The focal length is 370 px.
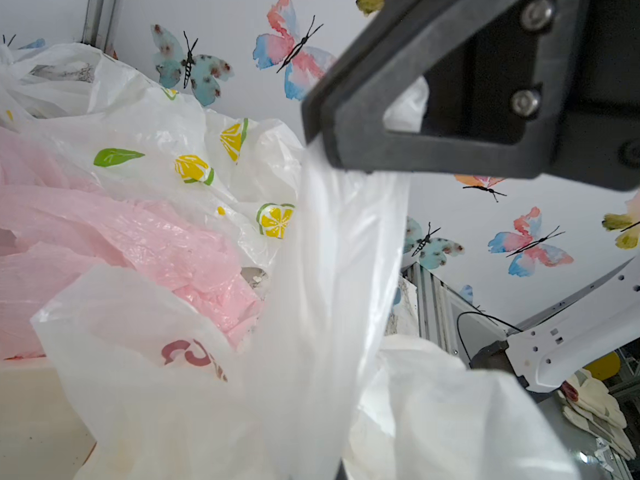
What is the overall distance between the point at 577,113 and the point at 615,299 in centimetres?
40.9

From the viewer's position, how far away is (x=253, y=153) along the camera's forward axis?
1.591ft

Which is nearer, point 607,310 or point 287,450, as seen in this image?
point 287,450

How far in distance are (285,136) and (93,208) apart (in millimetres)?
293

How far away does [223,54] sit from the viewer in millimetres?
642

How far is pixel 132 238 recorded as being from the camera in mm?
258

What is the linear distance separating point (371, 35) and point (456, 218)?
705mm

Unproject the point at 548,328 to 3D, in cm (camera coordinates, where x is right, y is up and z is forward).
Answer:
(28.7, -10.6, 47.8)

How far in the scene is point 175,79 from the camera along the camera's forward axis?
0.68 meters

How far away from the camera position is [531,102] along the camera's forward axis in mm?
106

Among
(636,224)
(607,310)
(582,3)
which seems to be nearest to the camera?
(582,3)

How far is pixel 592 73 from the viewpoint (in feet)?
0.36

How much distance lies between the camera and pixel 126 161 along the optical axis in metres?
0.41

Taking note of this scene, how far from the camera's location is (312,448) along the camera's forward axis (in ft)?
0.25

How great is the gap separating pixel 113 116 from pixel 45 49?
16.2 centimetres

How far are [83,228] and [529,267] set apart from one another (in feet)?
2.65

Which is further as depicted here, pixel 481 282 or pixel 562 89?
pixel 481 282

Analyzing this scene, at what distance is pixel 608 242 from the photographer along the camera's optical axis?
72.8 cm

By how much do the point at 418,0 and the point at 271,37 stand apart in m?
0.59

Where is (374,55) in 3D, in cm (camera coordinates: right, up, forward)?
(1.2, 4.0, 8.7)

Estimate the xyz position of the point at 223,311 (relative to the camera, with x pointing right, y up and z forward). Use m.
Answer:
(-0.098, -0.068, 0.364)

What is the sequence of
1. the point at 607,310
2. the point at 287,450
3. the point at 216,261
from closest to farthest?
the point at 287,450
the point at 216,261
the point at 607,310

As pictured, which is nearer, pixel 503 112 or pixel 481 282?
pixel 503 112
